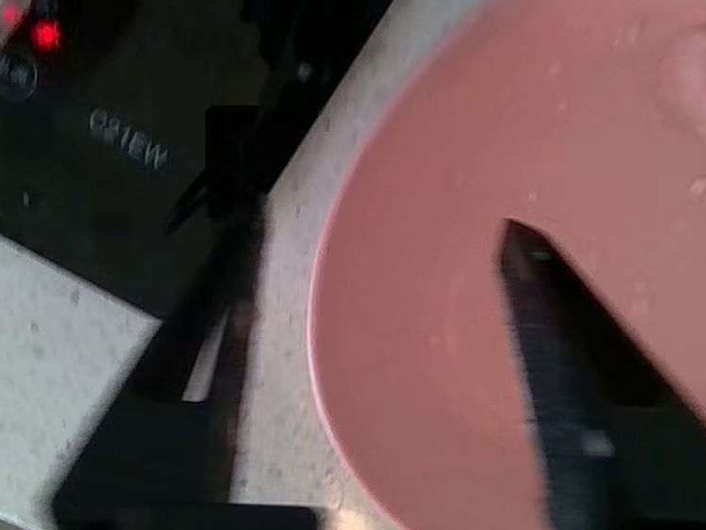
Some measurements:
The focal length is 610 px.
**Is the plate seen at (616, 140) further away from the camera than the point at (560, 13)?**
Yes

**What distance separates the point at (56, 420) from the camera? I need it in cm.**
19.4 cm

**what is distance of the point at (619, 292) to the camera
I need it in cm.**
19.6 cm

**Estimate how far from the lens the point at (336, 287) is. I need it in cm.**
16.4 cm

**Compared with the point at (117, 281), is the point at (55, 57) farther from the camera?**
No

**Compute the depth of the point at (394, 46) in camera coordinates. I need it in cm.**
16.0 cm

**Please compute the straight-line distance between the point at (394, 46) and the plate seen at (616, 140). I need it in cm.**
6.9 cm

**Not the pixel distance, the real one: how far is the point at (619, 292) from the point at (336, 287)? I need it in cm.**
9.3 cm

